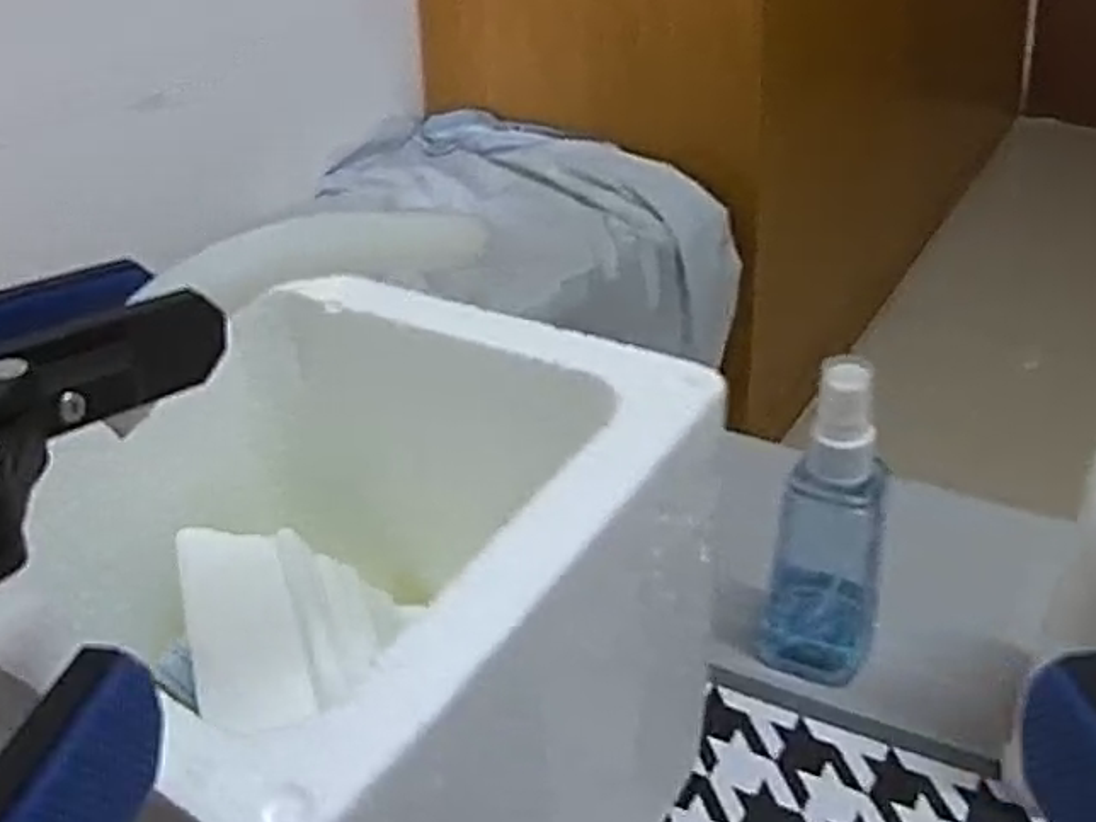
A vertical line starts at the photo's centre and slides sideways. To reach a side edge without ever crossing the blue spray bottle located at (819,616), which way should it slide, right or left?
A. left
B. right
A. left
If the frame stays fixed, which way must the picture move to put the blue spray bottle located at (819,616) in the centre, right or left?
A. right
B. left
B. left
